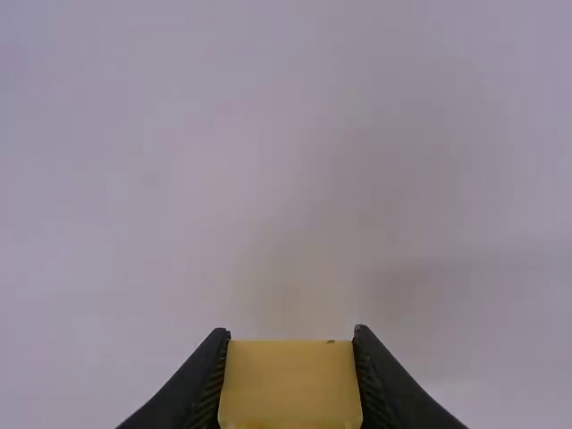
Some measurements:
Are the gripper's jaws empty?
No, they aren't.
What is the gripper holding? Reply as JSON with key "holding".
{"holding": "yellow block"}
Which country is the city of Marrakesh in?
Marrakesh is in Morocco.
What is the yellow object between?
The two black gripper fingers.
Pixel (250, 241) closer than 8 cm to the lens?
Nope.
